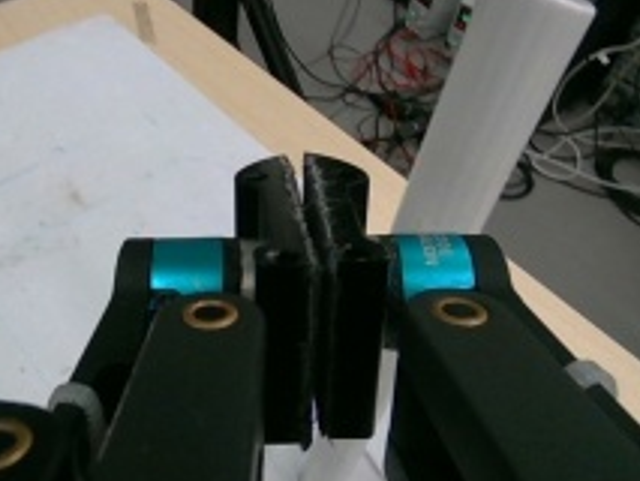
how far away is the surface at [512, 34] from the camera in this shot
A) 120 mm
B) 261 mm
C) 566 mm

A

camera to the surface at [476, 211] distance pls
A) 1025 mm
B) 150 mm
C) 285 mm
D) 541 mm

B

Estimate depth: the surface at [548, 154].
A) 900 mm
B) 2596 mm
C) 530 mm
D) 1529 mm

D

What's the depth of the surface at [238, 320] in this frame?
A) 74 mm
B) 42 mm
C) 131 mm
D) 233 mm

A

